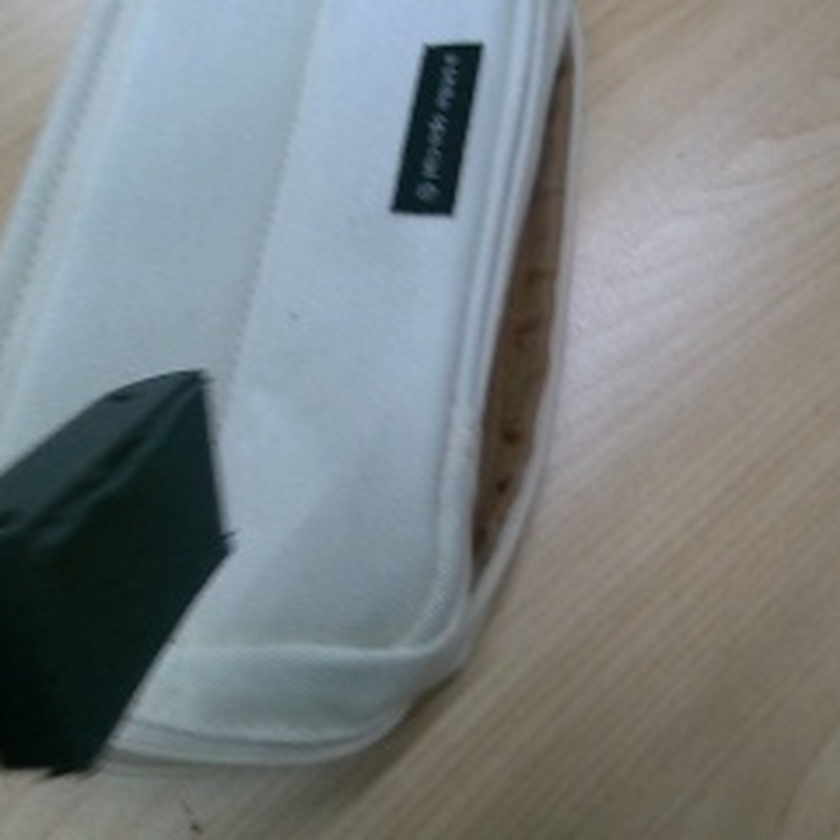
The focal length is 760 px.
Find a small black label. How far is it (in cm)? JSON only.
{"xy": [449, 61], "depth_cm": 20.4}
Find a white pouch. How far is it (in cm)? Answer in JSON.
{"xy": [264, 236], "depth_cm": 18.9}
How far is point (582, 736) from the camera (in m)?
0.157
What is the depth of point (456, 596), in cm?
16.4
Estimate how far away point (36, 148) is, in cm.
19.6
